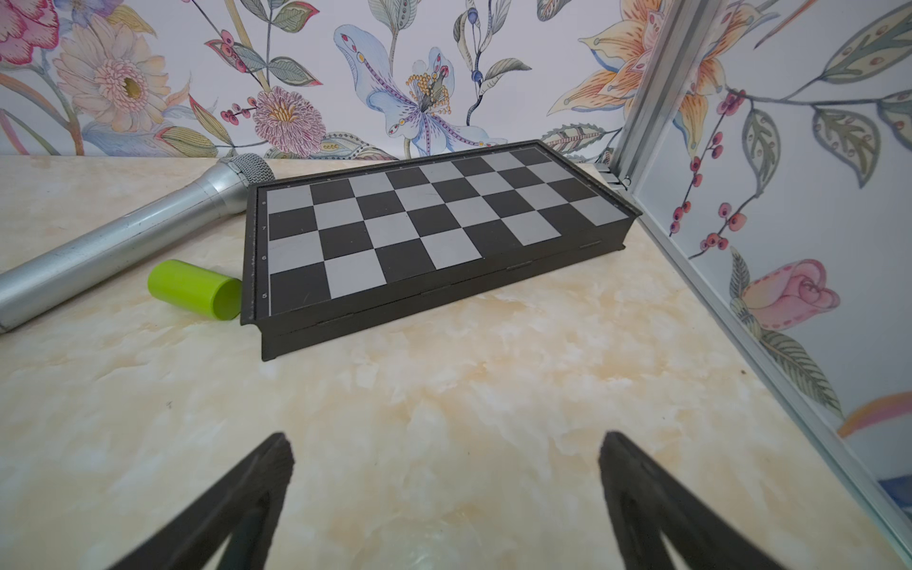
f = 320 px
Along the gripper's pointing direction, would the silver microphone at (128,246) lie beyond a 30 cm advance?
no
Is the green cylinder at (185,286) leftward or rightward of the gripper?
left
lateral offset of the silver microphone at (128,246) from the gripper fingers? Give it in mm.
left by 253 mm
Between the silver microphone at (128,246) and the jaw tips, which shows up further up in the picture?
the silver microphone at (128,246)
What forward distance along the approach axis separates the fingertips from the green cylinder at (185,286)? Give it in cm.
13.2 cm
